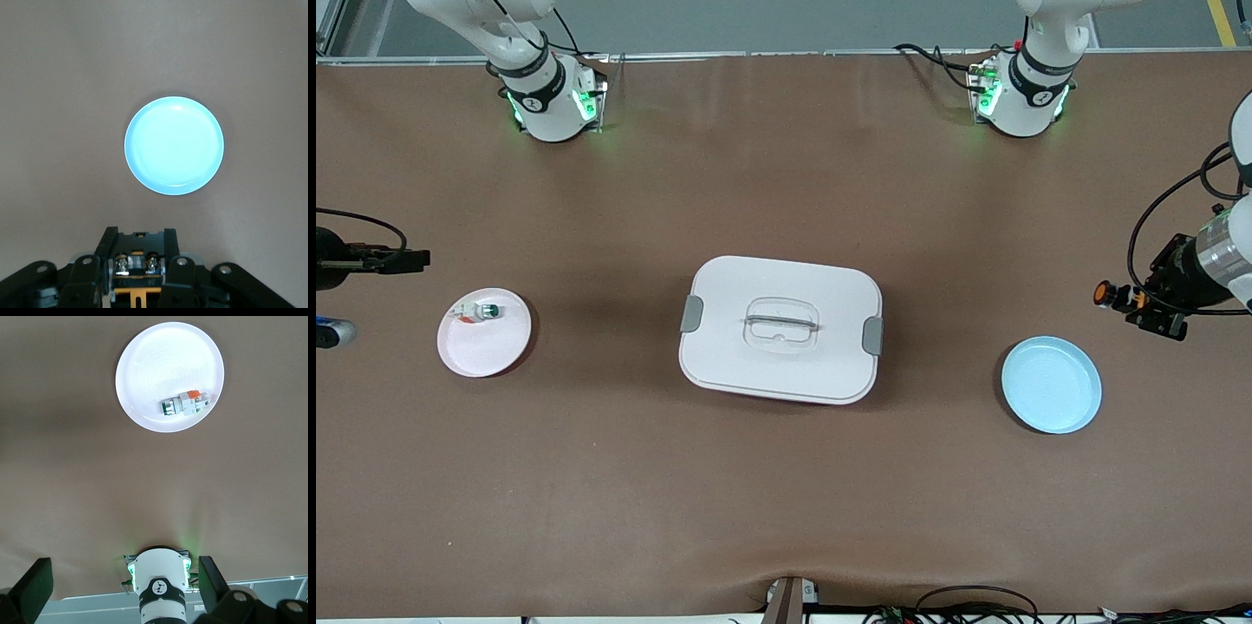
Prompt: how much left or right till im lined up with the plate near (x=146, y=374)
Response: right 0.8 inches

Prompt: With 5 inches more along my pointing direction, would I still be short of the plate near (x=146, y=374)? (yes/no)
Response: yes

